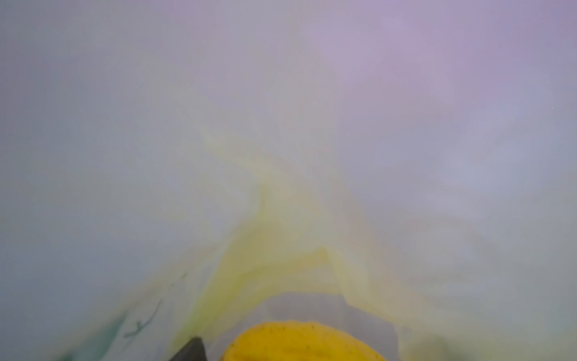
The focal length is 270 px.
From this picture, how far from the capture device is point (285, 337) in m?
0.081

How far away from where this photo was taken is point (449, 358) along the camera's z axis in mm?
168

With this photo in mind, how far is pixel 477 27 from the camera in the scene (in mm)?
252

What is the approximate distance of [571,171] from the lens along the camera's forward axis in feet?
0.689

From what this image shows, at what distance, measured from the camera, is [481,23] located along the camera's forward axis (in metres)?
0.253

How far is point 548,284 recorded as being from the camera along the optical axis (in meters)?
0.182

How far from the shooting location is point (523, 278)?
0.185 meters

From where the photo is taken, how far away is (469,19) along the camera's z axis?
0.255 meters

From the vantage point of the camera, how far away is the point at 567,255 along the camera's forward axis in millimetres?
191
